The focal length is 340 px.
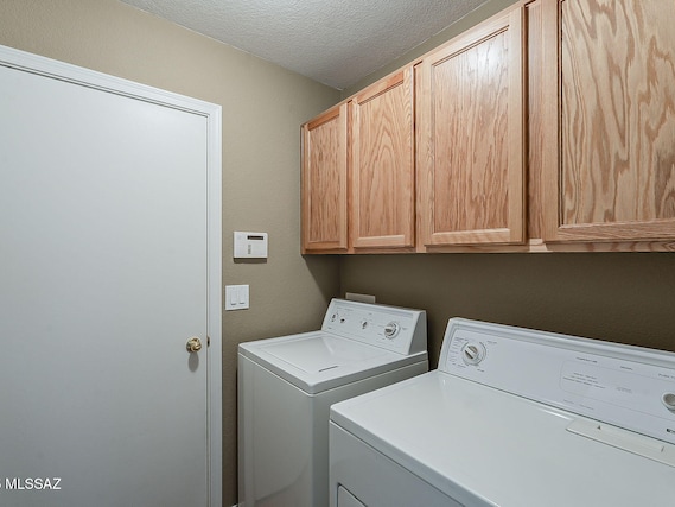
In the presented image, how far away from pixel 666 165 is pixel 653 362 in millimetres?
528

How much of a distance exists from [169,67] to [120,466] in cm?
183

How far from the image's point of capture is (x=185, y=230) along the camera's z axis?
5.37ft

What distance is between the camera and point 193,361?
65.7 inches

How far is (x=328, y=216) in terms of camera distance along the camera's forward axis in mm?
1861

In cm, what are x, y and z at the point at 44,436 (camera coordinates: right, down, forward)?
(-114, 71, 130)

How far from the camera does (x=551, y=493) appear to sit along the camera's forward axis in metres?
0.69

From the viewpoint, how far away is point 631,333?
1.11 m

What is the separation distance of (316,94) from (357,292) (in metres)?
1.29

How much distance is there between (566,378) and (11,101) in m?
2.16

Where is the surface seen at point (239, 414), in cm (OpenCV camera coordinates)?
(-52, 85, 177)

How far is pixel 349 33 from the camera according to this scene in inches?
65.6

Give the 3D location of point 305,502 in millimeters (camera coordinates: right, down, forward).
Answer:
(-118, 914, 1228)

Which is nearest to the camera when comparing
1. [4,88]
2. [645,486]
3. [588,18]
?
[645,486]

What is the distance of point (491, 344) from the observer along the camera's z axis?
1263mm

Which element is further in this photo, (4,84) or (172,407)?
(172,407)

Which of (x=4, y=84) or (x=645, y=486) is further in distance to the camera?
(x=4, y=84)

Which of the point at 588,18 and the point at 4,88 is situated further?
the point at 4,88

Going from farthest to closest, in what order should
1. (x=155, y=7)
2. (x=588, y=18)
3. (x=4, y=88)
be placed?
(x=155, y=7) > (x=4, y=88) > (x=588, y=18)

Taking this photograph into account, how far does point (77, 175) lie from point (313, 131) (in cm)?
117

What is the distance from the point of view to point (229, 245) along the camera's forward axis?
1784mm

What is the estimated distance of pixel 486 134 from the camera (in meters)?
1.14

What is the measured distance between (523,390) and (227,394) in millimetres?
1407
